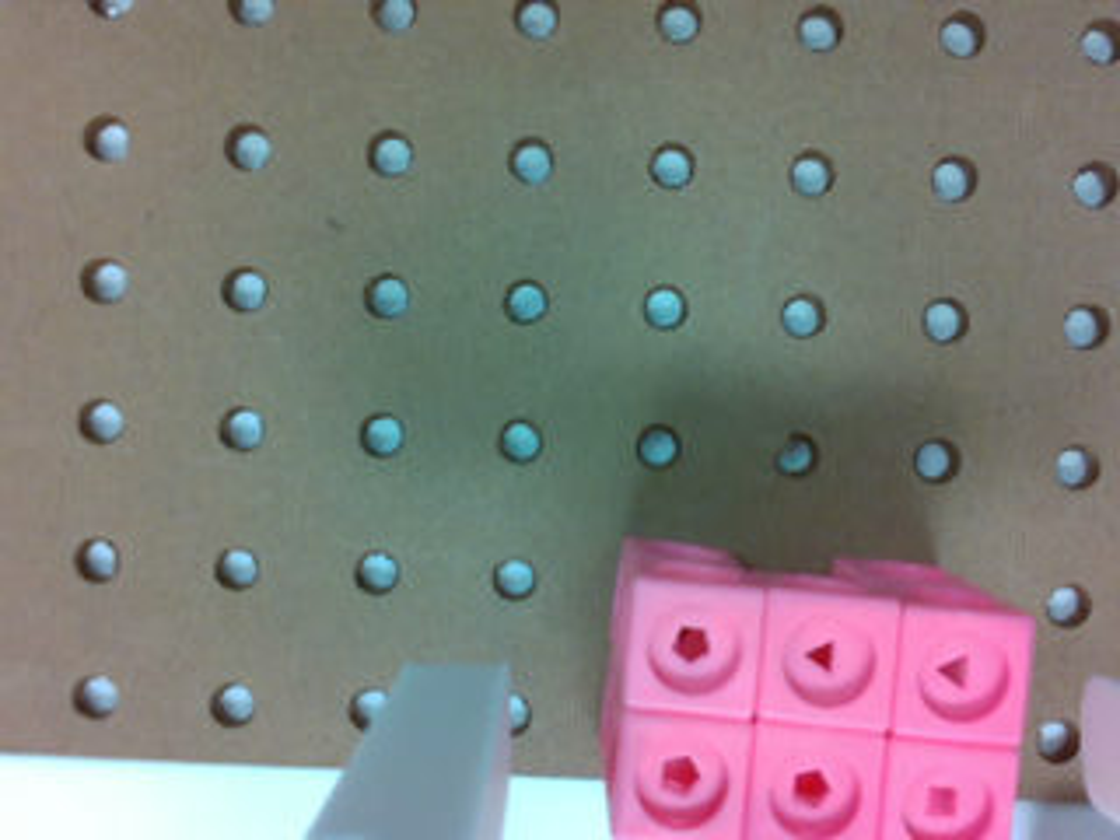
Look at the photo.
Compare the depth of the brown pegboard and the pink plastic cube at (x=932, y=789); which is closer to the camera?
pink plastic cube
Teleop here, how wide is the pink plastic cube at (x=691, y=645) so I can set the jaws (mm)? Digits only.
19
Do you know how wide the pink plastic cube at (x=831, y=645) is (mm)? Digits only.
18
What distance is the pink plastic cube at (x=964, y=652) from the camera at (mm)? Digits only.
156
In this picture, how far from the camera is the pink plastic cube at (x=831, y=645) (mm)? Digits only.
157
